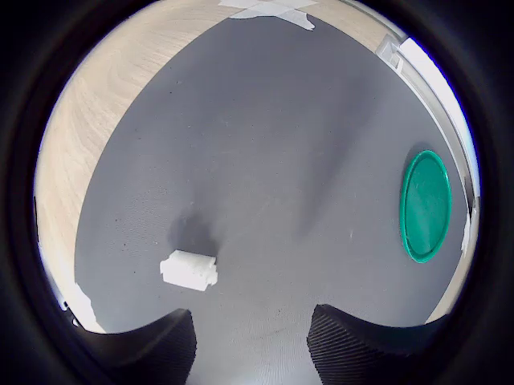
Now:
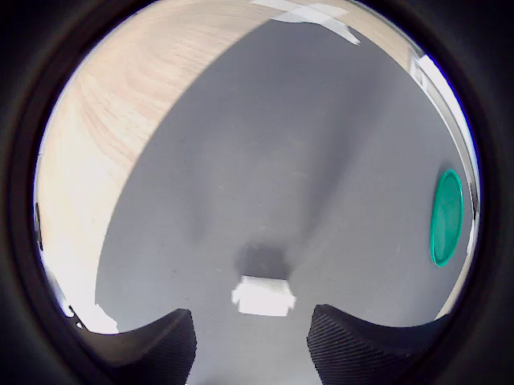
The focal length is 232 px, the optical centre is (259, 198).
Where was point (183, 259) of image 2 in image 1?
[132, 235]
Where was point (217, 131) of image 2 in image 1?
[162, 120]
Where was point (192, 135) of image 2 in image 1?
[144, 125]
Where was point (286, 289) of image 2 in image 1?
[215, 269]
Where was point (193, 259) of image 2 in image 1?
[139, 235]
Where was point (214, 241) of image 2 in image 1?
[154, 218]
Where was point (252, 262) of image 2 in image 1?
[186, 240]
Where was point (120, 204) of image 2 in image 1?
[91, 187]
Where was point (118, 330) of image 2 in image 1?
[93, 310]
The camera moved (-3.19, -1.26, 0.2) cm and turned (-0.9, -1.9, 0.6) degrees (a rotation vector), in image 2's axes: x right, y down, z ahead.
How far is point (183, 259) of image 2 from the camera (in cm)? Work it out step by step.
Same point in image 1: (132, 235)
Lens distortion: too large to triangulate
Depth by eye ≈ 11.8 cm
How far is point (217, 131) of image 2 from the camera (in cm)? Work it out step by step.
Same point in image 1: (162, 120)
Lens distortion: too large to triangulate
Depth by eye ≈ 11.4 cm
